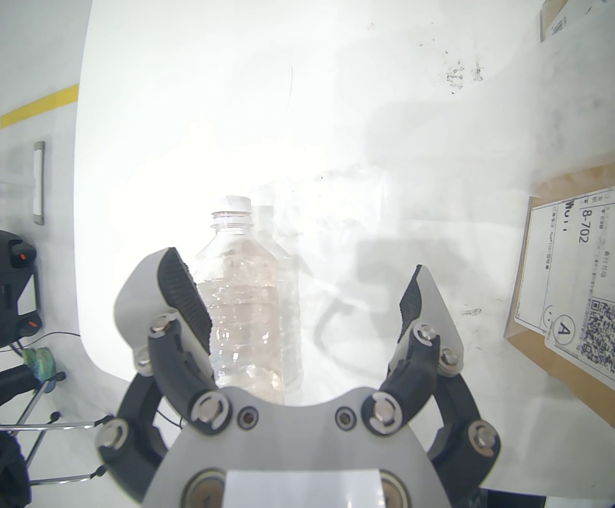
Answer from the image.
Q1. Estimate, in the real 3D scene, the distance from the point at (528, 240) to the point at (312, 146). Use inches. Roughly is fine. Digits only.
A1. 7

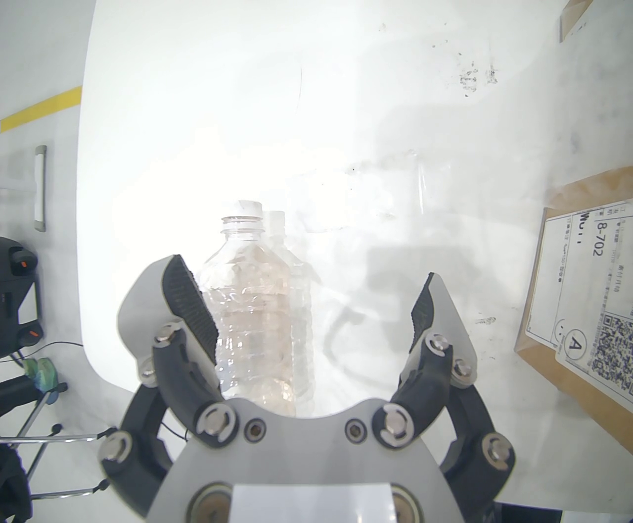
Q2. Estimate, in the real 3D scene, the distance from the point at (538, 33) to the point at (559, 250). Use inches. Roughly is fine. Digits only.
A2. 6

